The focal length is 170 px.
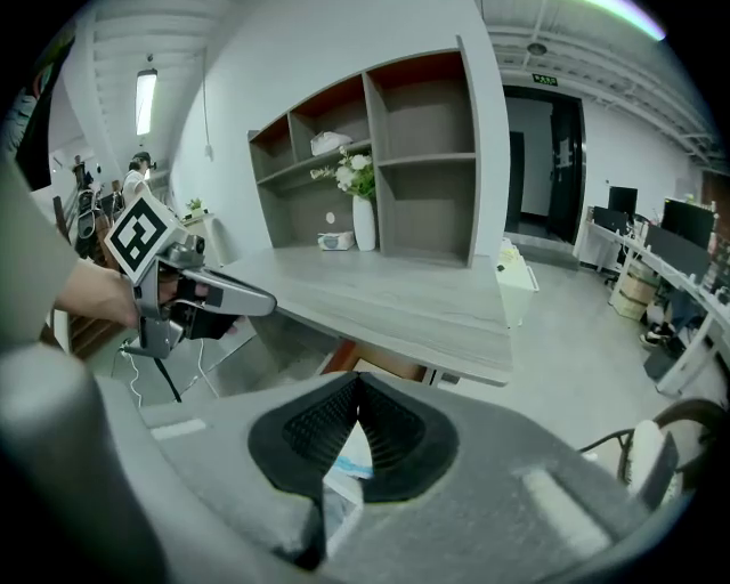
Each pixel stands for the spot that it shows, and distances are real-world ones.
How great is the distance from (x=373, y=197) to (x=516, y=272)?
81.5 cm

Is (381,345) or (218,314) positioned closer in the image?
(218,314)

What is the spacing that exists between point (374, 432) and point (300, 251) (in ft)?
2.359

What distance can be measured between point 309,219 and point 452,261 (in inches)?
25.59

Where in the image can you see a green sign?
(546, 79)

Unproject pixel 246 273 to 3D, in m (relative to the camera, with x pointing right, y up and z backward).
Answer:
(-0.431, 0.067, -0.566)

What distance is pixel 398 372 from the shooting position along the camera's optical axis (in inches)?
12.93

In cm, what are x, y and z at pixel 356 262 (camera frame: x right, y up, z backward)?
(-2.1, 8.4, -51.0)

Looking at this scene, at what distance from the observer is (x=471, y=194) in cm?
40.4

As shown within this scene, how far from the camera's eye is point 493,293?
0.987ft

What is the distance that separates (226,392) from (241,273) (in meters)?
0.774

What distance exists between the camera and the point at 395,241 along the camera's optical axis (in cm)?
57.1

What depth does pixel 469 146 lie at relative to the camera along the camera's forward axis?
0.339m

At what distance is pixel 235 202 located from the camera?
105.2 centimetres

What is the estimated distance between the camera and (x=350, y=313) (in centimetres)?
30.6

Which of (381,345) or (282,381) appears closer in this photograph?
(381,345)

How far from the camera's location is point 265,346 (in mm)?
919

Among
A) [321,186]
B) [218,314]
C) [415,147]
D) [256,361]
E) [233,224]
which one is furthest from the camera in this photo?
[233,224]
